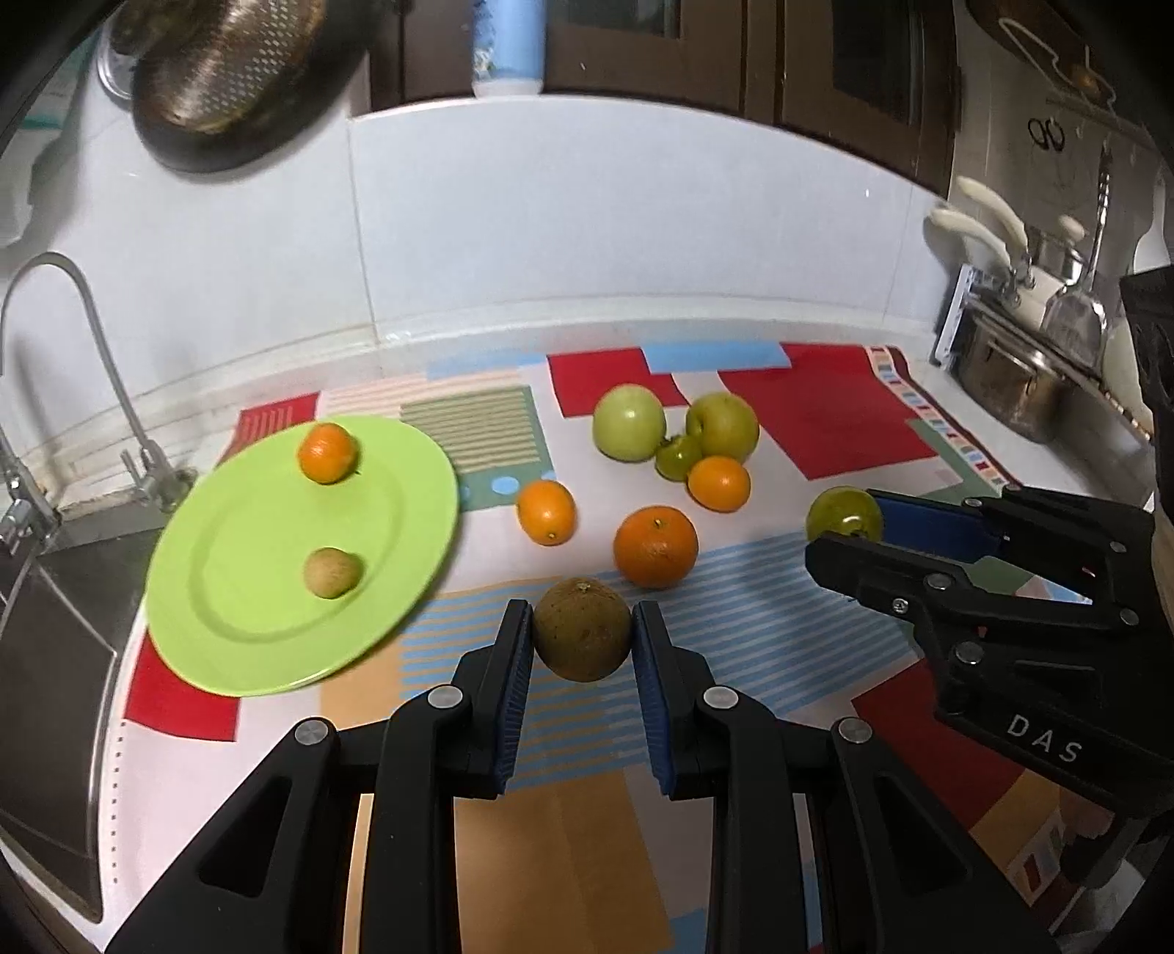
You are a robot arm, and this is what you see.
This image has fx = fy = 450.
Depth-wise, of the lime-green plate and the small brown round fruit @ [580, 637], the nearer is the small brown round fruit.
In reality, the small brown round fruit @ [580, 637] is 25 mm wide.
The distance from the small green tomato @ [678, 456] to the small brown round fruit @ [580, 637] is 184 mm.
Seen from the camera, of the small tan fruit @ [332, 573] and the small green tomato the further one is the small green tomato.
